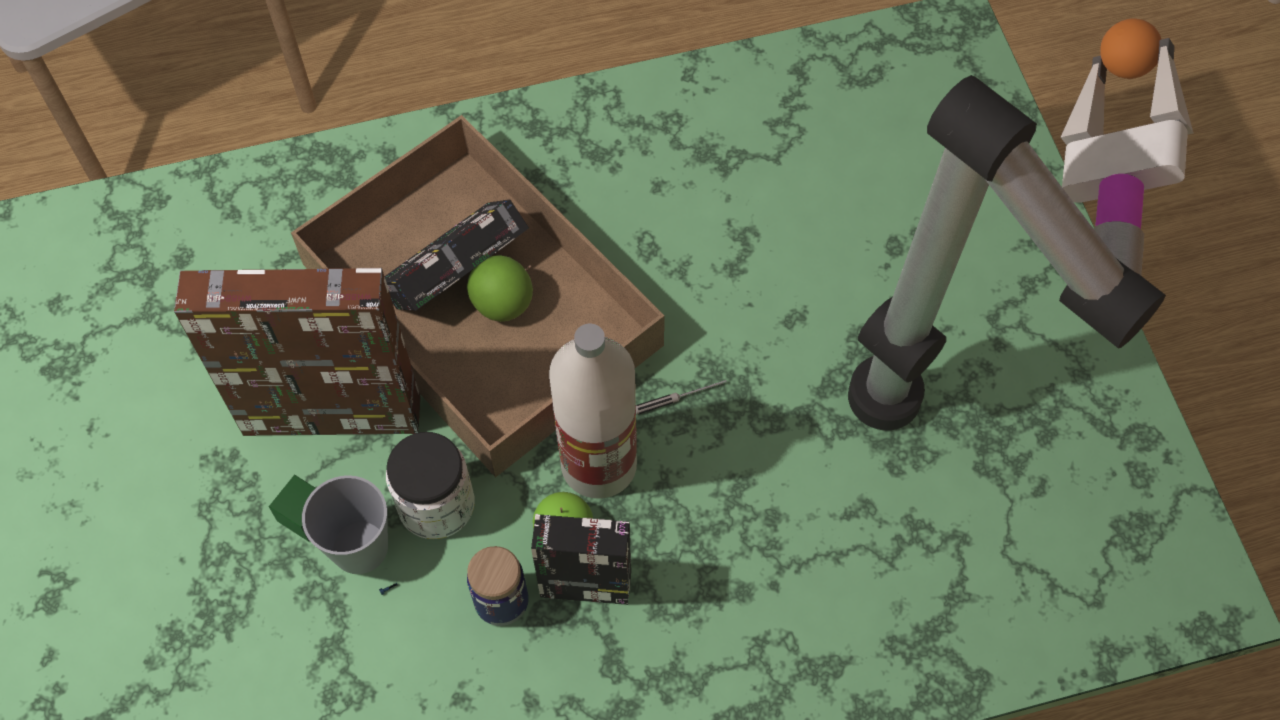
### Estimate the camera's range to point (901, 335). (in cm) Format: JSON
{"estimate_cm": 168}

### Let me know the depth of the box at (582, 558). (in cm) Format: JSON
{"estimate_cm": 162}

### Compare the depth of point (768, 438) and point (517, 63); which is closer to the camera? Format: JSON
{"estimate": "point (768, 438)"}

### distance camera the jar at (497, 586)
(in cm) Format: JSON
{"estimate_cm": 165}

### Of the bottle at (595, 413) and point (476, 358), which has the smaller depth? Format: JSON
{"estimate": "bottle at (595, 413)"}

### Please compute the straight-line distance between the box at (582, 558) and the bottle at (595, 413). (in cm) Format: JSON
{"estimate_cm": 15}

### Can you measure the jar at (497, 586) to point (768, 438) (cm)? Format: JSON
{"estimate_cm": 38}

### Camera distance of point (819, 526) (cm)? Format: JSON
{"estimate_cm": 179}

